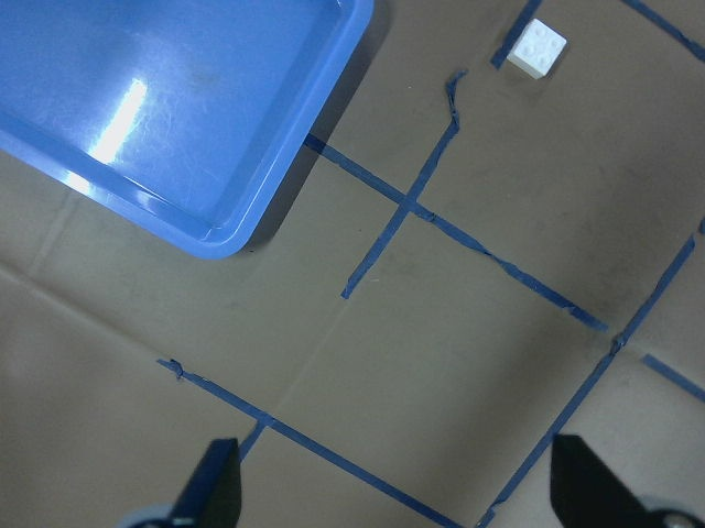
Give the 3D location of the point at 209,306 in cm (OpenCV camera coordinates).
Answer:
(-13.4, 4.1, 45.5)

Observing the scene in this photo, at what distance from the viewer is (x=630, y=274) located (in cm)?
45.8

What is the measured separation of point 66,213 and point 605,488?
45.7cm

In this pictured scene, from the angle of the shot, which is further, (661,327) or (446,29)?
(661,327)

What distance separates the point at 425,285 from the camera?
45.6 cm

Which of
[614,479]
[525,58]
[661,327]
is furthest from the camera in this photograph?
[661,327]

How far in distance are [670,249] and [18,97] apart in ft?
1.899

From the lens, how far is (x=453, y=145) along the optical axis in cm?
43.6

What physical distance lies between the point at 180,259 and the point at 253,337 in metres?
0.095

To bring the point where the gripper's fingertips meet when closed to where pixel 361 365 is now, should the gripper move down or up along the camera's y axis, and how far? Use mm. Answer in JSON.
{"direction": "down", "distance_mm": 37}

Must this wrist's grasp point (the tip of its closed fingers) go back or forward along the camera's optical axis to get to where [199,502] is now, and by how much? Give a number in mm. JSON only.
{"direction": "back", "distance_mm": 49}

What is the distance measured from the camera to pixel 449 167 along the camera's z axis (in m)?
0.439

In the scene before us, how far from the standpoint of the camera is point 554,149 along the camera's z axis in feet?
1.439

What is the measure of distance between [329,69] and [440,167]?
0.403 feet

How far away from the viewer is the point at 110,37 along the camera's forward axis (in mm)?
416

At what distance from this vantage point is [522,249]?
0.453 metres

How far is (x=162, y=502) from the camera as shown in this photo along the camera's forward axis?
1.596 feet

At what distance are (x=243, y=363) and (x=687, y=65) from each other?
18.31 inches

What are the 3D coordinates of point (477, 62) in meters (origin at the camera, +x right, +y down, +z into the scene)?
(0.099, -0.166, 0.425)

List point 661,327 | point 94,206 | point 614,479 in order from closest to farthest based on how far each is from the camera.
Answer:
point 614,479 → point 94,206 → point 661,327

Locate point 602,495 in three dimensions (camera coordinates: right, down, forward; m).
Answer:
(0.055, 0.053, 0.115)

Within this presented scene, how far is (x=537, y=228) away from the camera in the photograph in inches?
17.70

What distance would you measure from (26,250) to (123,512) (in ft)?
0.863

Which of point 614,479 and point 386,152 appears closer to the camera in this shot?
point 614,479

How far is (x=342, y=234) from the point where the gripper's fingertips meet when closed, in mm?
300

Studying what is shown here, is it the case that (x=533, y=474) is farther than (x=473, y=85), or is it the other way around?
(x=533, y=474)

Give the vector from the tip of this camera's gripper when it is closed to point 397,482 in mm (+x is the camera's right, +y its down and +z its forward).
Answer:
(26, 153, 328)
